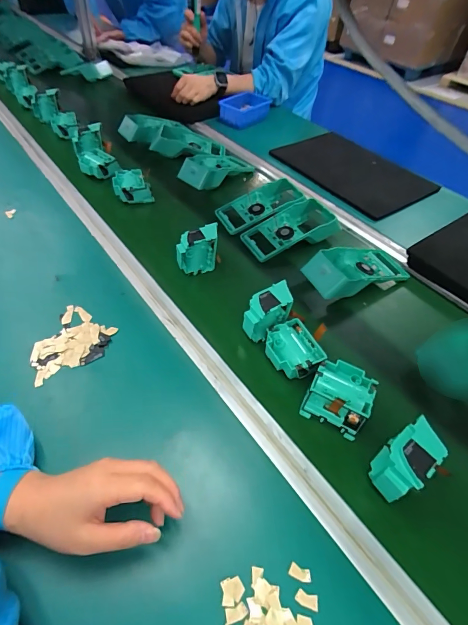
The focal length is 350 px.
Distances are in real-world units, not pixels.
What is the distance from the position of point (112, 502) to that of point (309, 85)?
1.512 meters

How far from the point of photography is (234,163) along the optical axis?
2.780ft

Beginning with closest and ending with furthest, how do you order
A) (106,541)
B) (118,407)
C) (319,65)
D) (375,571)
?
(106,541)
(375,571)
(118,407)
(319,65)

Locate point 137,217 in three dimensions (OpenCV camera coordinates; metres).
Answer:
(-0.212, -0.208, 0.738)

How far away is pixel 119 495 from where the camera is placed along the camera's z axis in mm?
304

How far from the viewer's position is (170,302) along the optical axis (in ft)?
1.838

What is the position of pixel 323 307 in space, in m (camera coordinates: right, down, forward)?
(0.145, -0.011, 0.589)

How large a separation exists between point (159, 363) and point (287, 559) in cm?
26.8

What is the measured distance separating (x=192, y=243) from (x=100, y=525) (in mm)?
393

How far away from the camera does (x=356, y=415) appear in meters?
0.442

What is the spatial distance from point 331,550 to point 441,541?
11.1 centimetres

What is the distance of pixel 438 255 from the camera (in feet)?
2.115

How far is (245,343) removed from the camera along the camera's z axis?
0.539m

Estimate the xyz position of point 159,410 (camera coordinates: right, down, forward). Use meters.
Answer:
(-0.099, 0.125, 0.451)

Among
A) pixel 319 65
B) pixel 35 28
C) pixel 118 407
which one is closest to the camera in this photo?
pixel 118 407

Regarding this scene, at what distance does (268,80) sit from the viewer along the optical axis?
1098mm

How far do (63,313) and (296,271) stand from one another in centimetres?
40.8

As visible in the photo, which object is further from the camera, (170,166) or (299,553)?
(170,166)

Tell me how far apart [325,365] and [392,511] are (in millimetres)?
172

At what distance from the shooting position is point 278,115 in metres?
1.171

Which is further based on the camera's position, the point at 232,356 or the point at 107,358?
the point at 232,356

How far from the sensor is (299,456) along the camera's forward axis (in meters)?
0.428

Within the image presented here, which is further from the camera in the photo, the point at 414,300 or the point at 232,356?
the point at 414,300
